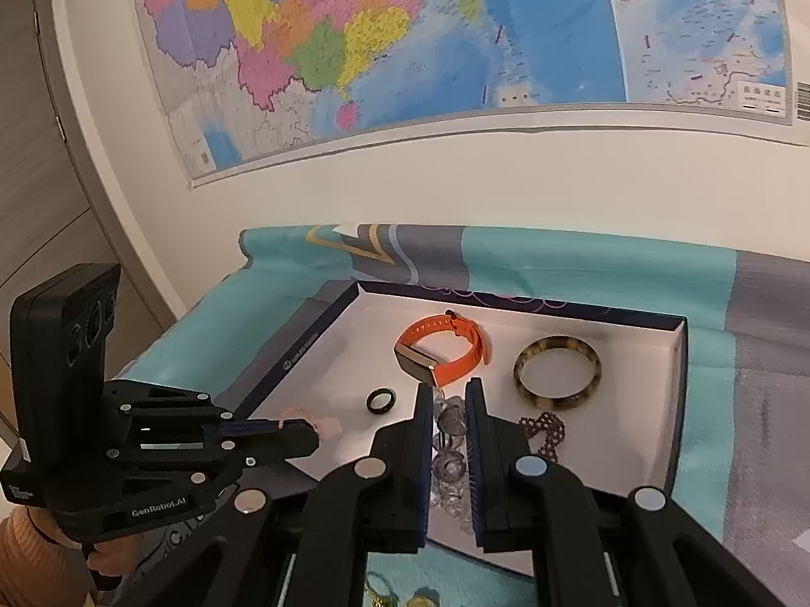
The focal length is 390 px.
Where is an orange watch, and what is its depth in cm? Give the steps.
Position in the image: (424, 368)
Opposite edges: (400, 367), (482, 330)
Size in pixels = sqrt((482 - 400)^2 + (367 - 330)^2) = 90 px
Physical size ≈ 6.7 cm
Distance from the camera = focal length * physical size / size in pixels = 390 * 6.7 / 90 = 29.0 cm
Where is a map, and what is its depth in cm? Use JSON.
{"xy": [312, 6], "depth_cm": 29.3}
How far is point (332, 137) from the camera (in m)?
0.398
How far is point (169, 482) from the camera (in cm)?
12.0
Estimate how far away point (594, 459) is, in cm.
20.3
